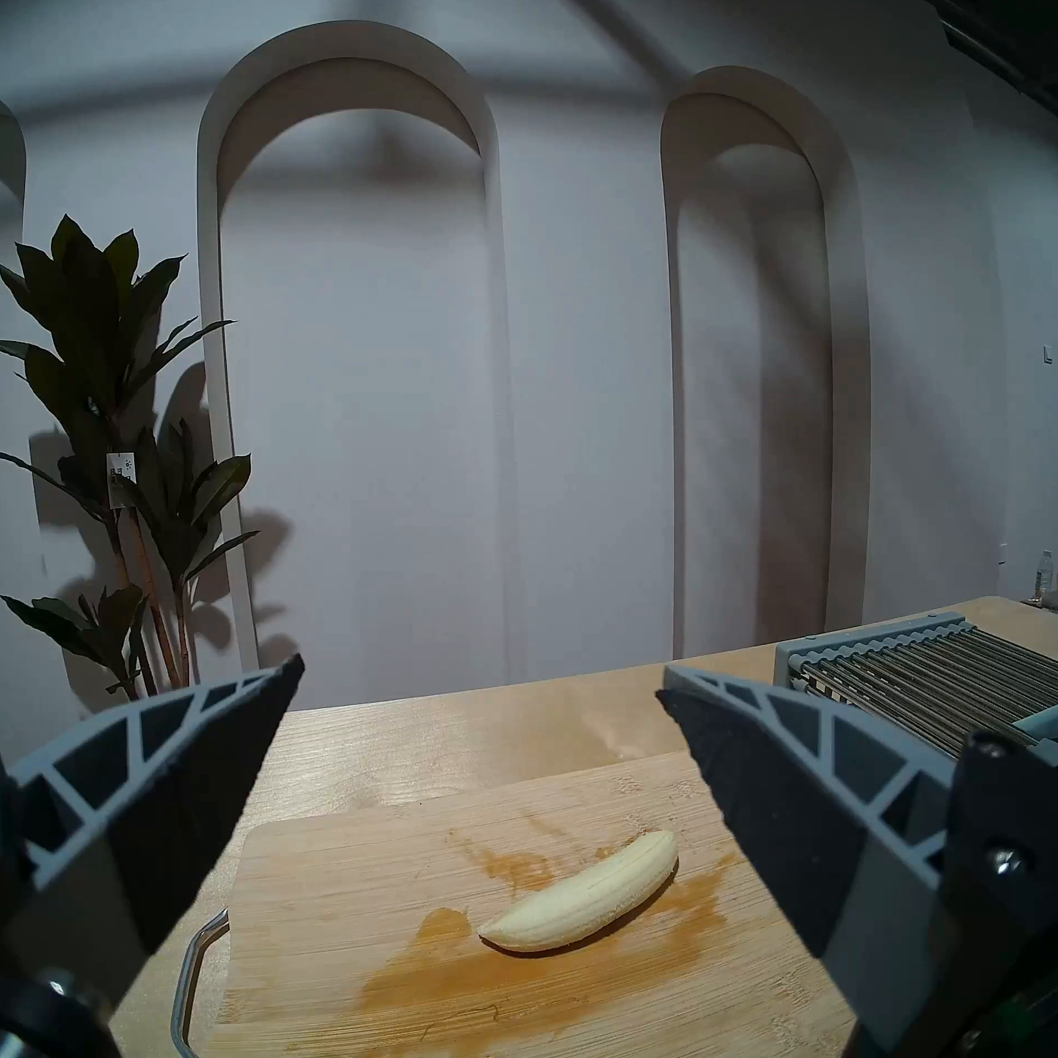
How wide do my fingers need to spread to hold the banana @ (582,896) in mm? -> I'd estimate 32mm.
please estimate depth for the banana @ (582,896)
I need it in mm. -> The camera is 258mm from the banana @ (582,896).
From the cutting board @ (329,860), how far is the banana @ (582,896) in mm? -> I'd say 165mm.
